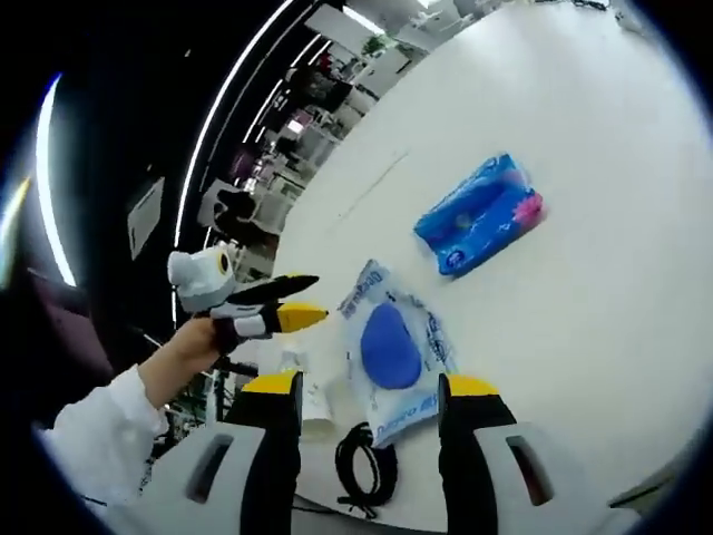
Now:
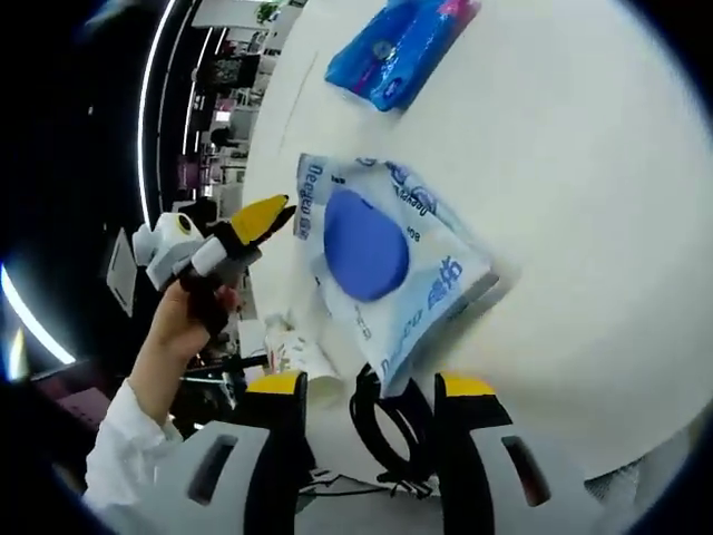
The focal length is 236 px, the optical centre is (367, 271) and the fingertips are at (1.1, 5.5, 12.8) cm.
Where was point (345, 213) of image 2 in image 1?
[387, 322]
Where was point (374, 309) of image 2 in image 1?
[385, 394]
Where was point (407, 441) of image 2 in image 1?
[374, 480]
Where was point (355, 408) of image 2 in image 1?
[341, 449]
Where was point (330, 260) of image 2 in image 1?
[363, 346]
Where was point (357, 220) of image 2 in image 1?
[393, 331]
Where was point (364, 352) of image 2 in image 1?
[367, 416]
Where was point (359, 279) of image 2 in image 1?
[380, 370]
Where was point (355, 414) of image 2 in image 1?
[339, 454]
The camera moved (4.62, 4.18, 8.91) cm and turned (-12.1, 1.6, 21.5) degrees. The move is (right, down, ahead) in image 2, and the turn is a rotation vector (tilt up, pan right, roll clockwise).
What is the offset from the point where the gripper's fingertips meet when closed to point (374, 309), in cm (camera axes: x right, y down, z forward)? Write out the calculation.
In image 1: (385, 394)
Lens distortion: too large to triangulate
Estimated depth ≈ 16.8 cm
Right of the camera = (x - centre x) · depth / focal length = (374 - 367) · 16.8 / 236 = 0.5 cm
Down from the camera = (y - centre y) · depth / focal length = (309 - 271) · 16.8 / 236 = 2.7 cm
From the fingertips = (right, down, depth) - fingertips = (0.5, 2.7, 16.8) - (1.1, 5.5, 12.8) = (-0.6, -2.8, 4.0) cm
Between the fingers? no
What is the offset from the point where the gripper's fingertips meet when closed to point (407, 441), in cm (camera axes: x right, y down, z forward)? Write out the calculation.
In image 1: (374, 480)
Lens distortion: too large to triangulate
Estimated depth ≈ 14.6 cm
Right of the camera ≈ 3.1 cm
Down from the camera ≈ 13.2 cm
From the fingertips = (right, down, depth) - fingertips = (3.1, 13.2, 14.6) - (1.1, 5.5, 12.8) = (2.0, 7.7, 1.8) cm
Between the fingers? no
